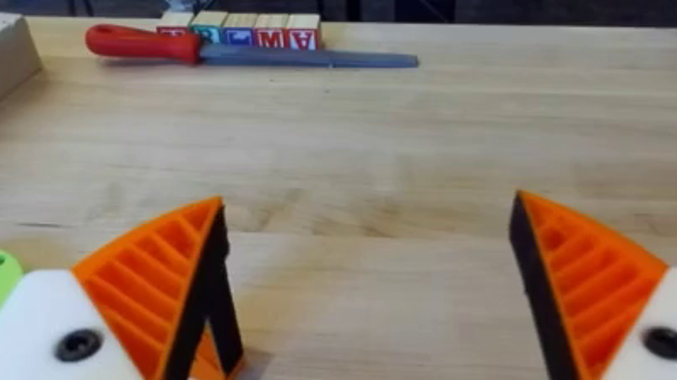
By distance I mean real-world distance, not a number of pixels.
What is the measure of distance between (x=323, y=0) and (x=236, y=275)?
2.50 metres

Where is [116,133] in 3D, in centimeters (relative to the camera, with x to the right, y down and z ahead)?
(-17.7, -4.6, 50.0)

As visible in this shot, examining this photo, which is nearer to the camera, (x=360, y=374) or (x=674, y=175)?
(x=360, y=374)

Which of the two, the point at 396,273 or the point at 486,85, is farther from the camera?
the point at 486,85

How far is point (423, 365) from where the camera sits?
0.33m

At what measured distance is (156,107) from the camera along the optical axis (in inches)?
20.75

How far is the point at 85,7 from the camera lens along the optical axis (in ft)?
8.98

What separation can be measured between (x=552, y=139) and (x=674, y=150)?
0.09 m

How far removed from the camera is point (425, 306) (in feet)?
1.18

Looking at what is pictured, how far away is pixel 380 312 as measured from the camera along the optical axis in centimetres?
35.7

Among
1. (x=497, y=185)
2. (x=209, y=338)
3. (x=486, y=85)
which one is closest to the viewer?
(x=209, y=338)

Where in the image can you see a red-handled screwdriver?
(202, 51)

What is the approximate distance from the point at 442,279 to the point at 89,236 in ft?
0.75

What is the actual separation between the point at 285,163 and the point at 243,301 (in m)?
0.13

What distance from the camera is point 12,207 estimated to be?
0.43 metres

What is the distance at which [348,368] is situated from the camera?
33.0 centimetres

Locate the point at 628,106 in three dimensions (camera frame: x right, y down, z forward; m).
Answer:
(0.243, -0.070, 0.511)

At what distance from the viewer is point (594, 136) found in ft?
1.58
